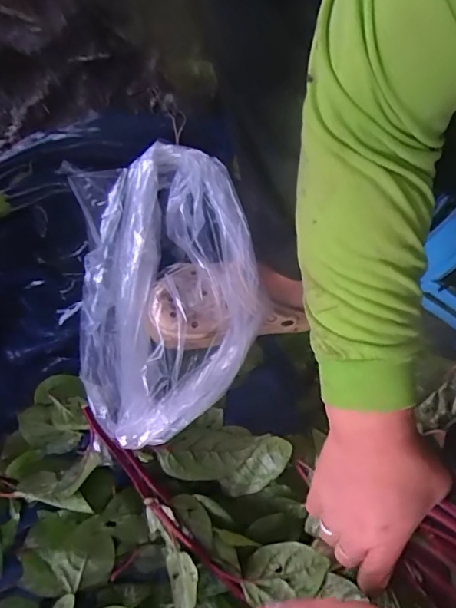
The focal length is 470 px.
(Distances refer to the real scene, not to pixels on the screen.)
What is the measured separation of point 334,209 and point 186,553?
0.358m

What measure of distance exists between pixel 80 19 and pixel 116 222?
0.371 metres

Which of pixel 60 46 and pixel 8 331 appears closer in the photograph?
pixel 8 331

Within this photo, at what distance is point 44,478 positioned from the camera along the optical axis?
50.1 centimetres

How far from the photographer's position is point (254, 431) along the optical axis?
549 millimetres

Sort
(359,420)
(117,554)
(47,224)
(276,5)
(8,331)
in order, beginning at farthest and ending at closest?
(276,5) → (47,224) → (8,331) → (117,554) → (359,420)

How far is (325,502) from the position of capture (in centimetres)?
37.6

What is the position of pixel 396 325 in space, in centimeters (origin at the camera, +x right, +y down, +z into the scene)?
(11.4, 1.5, 31.5)

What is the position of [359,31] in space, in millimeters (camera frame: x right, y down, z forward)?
(68, -140, 240)

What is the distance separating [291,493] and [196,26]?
1061 mm

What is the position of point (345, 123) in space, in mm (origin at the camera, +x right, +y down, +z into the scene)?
(67, -103, 266)

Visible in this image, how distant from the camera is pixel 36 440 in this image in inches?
20.41

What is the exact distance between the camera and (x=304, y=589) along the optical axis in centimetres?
43.7

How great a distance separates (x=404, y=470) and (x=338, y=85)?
264 mm

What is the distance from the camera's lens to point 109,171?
25.87 inches

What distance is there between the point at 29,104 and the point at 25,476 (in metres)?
0.520

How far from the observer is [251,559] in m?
0.463

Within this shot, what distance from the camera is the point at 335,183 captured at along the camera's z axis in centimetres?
29.2

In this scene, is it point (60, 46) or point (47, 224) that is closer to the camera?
point (47, 224)

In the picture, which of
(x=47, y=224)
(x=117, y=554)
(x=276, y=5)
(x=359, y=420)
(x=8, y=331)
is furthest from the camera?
(x=276, y=5)

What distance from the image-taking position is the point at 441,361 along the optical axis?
585 millimetres

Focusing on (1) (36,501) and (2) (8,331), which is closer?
(1) (36,501)

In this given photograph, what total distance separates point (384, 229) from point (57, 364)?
42.6 centimetres
